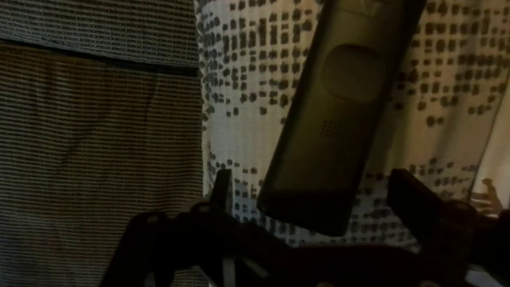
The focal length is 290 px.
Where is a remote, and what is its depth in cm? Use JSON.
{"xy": [339, 116], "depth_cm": 14.8}
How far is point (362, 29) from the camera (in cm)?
14.2
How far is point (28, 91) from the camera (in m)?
0.311
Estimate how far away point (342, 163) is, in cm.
15.2
